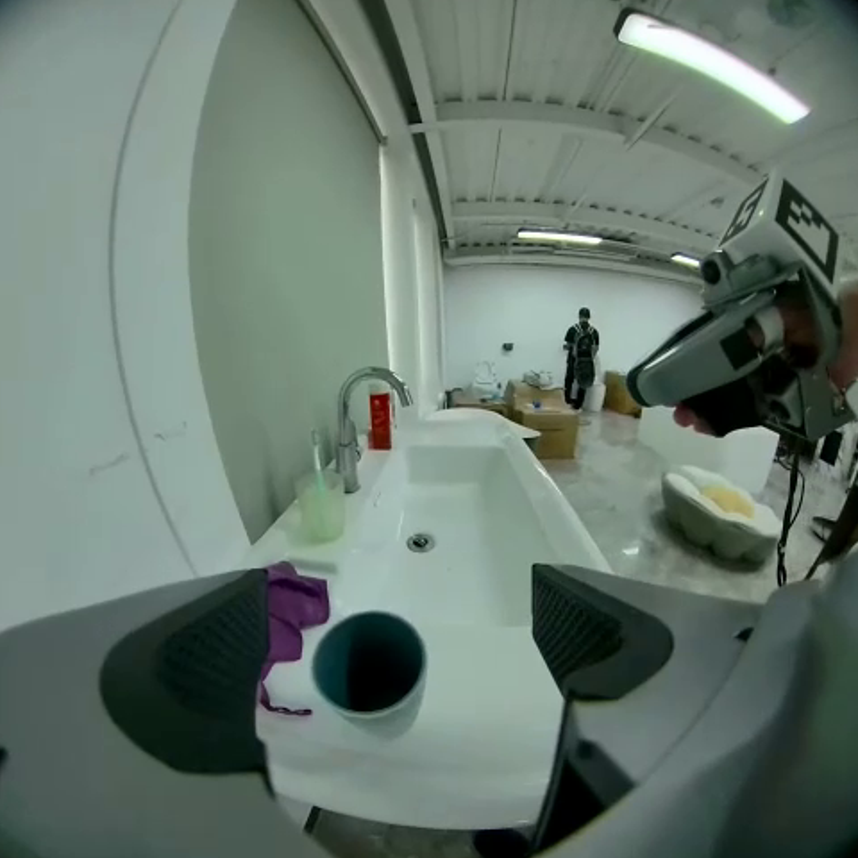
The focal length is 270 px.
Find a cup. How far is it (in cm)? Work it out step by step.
Position in the image: (320, 496)
Opposite edges: (320, 472), (320, 542)
Span in the image = 542 - 472 = 70 px
Actual span ≈ 11.4 cm
Depth = focal length · actual span / span in the image = 270 · 11.4 / 70 = 44.0 cm
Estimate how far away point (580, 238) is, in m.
2.869
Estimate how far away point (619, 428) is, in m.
3.234
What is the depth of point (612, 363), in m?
4.206
